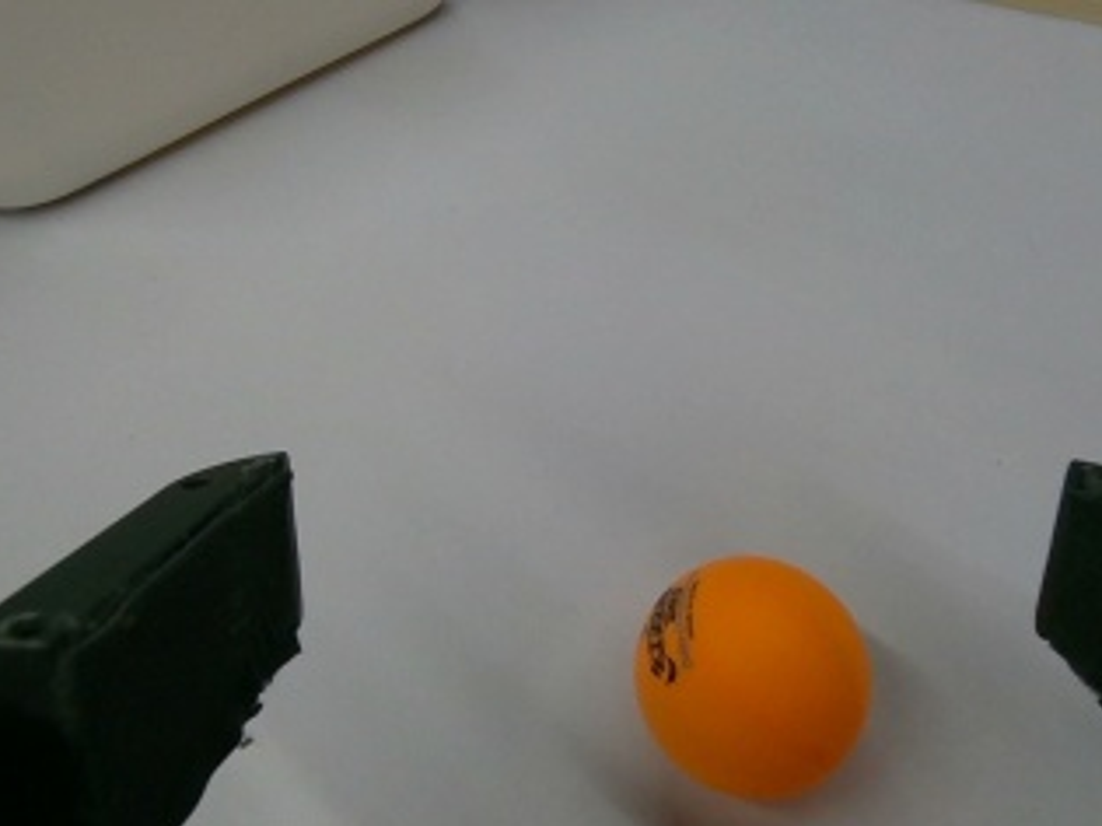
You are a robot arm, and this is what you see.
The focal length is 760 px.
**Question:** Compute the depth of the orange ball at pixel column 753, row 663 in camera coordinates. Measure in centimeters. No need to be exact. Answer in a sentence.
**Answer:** From the lens, the orange ball at pixel column 753, row 663 is about 12 centimeters away.

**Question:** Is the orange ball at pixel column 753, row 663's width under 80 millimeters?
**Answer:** Yep.

